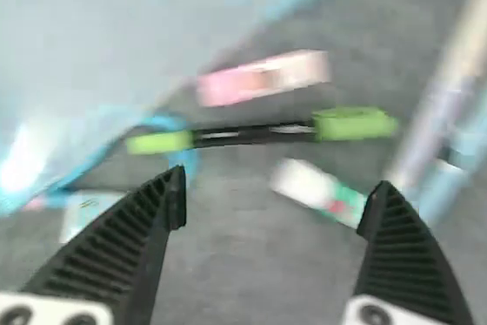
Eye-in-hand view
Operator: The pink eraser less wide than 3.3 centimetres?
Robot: yes
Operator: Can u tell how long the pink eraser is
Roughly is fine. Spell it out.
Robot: seven centimetres
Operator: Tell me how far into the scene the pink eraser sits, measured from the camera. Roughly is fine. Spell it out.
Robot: twenty centimetres
